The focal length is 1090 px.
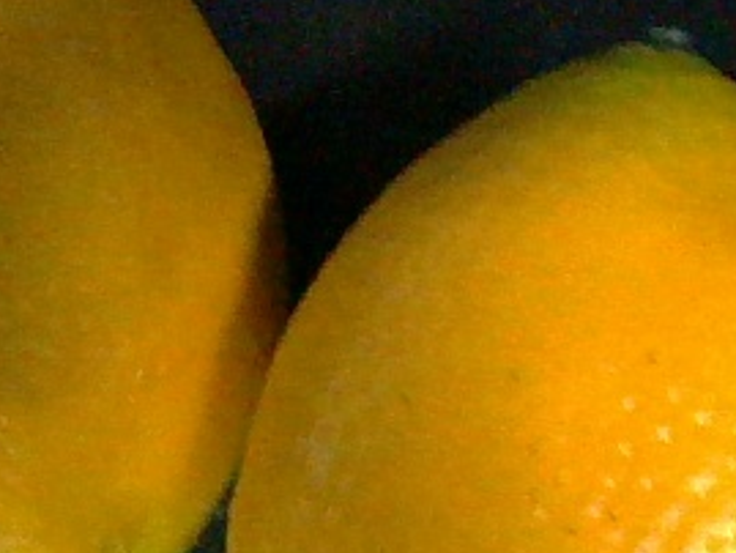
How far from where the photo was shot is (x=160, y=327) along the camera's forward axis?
10.8 cm

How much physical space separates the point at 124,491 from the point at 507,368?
4.7cm

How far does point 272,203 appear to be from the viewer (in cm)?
12.4

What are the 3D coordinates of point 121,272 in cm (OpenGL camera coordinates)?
(-2.3, 0.0, -10.6)

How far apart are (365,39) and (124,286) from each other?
5.3 cm

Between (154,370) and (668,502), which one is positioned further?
(154,370)

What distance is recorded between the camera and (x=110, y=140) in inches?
4.22

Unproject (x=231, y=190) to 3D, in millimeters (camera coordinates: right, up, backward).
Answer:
(-14, 9, -116)

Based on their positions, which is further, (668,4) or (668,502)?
(668,4)

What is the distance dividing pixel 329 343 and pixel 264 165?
0.121ft

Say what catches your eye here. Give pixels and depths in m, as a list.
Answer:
- lemon (581, 502): 0.077 m

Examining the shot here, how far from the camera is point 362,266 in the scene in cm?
9.4

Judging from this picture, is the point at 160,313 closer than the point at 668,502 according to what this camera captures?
No

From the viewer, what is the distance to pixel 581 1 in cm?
13.2

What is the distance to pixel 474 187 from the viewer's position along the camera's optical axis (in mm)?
88

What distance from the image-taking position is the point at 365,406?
8.7cm

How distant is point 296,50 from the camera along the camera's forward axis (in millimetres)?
146

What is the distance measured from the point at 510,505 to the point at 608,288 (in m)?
0.018
